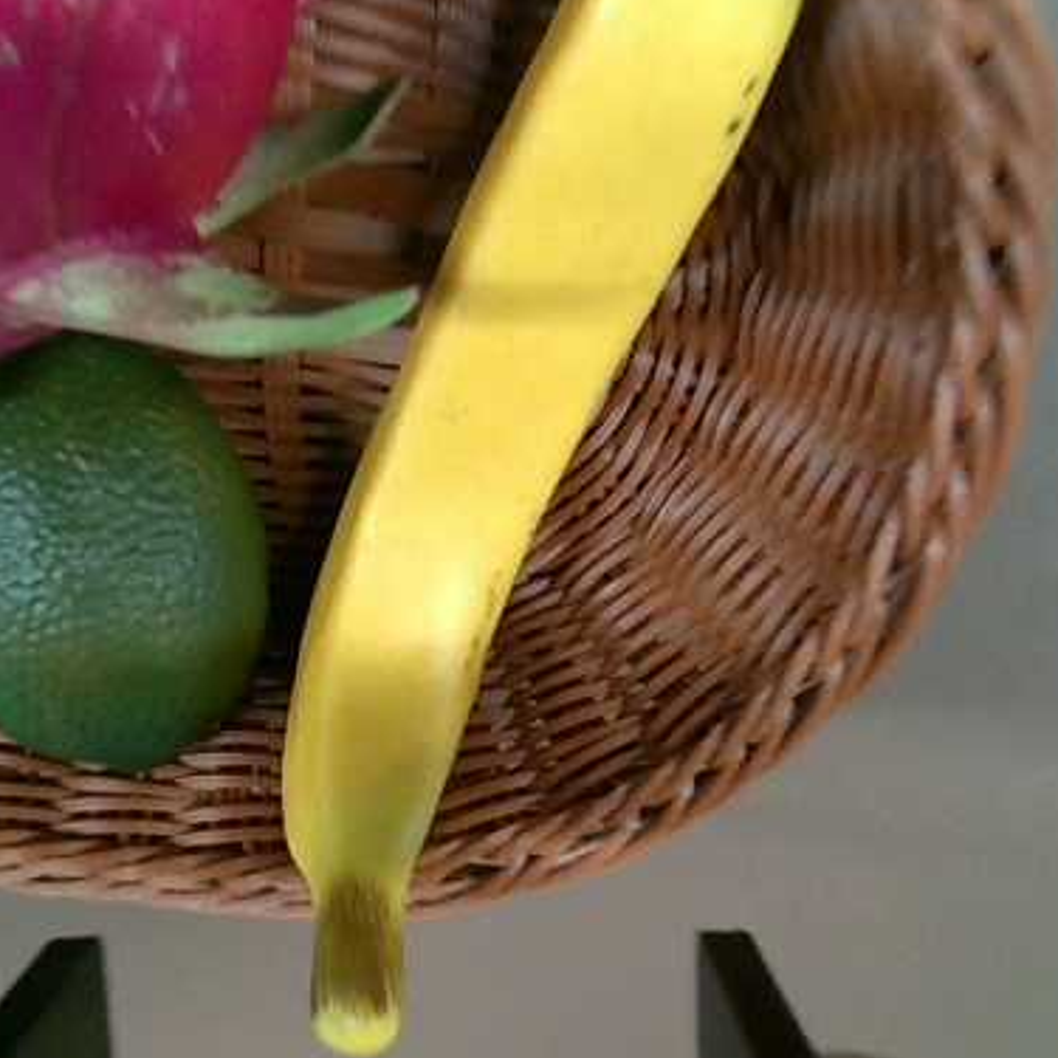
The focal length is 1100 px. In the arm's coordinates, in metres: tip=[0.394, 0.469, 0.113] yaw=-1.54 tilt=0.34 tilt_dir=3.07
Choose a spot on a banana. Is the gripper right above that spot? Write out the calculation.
Banana: at (497, 424)
Where the gripper would land: (422, 790)
Offset right in the picture ≈ 0.014 m
Offset up in the picture ≈ 0.066 m
Picture right, in the arm's axes = (cos(yaw), sin(yaw)) = (cos(-1.54), sin(-1.54)) = (0.031, -1.000)
Picture up, in the arm's axes = (-sin(yaw), cos(yaw)) = (1.000, 0.031)
Move = offset right · picture right + offset up · picture up = 0.014 · (0.031, -1.000) + 0.066 · (1.000, 0.031) = (0.066, -0.012) m
New position = tip + move = (0.394, 0.469) + (0.066, -0.012) = (0.460, 0.457) m
Length of the move = √(0.066² + (-0.012)²) = 0.067 m
Lined up (within 0.02 m)? 0.067 ≥ 0.02, so no
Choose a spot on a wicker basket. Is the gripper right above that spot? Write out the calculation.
Wicker basket: at (836, 506)
Where the gripper would land: (422, 790)
Offset right in the picture ≈ 0.075 m
Offset up in the picture ≈ 0.050 m
Picture right, in the arm's axes = (cos(yaw), sin(yaw)) = (cos(-1.54), sin(-1.54)) = (0.031, -1.000)
Picture up, in the arm's axes = (-sin(yaw), cos(yaw)) = (1.000, 0.031)
Move = offset right · picture right + offset up · picture up = 0.075 · (0.031, -1.000) + 0.050 · (1.000, 0.031) = (0.052, -0.073) m
New position = tip + move = (0.394, 0.469) + (0.052, -0.073) = (0.446, 0.396) m
Length of the move = √(0.052² + (-0.073)²) = 0.090 m
Lined up (within 0.02 m)? 0.090 ≥ 0.02, so no
